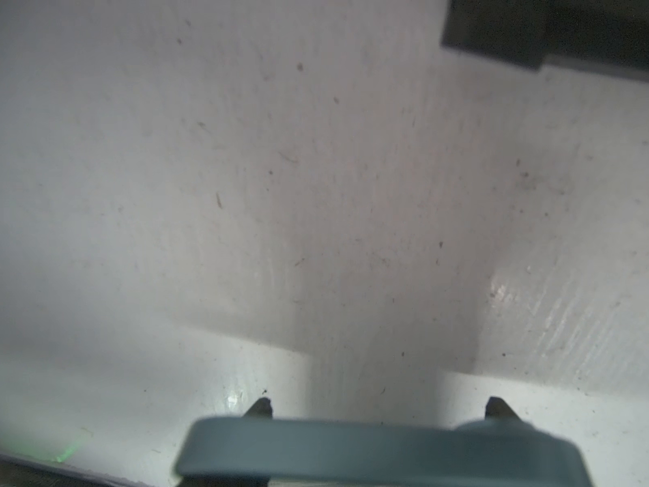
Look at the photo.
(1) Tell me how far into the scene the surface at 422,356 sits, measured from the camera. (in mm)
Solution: 101
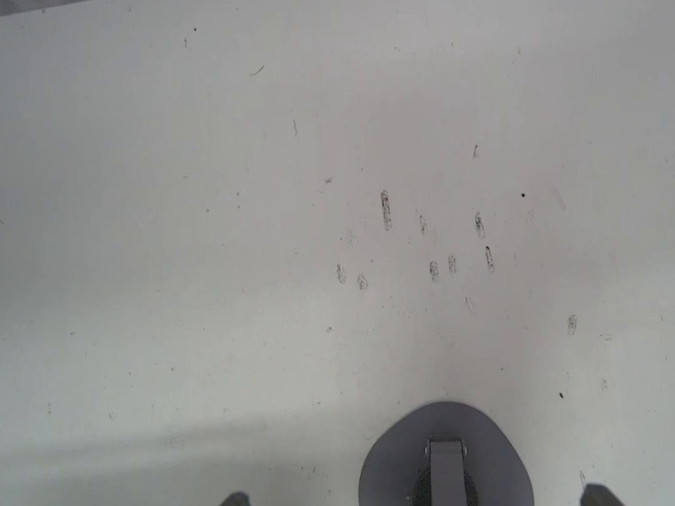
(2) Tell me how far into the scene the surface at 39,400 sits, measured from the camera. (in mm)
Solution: 253
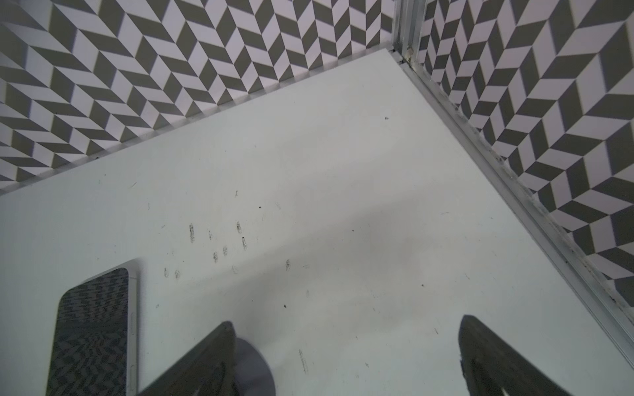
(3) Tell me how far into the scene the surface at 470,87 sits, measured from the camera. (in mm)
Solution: 288
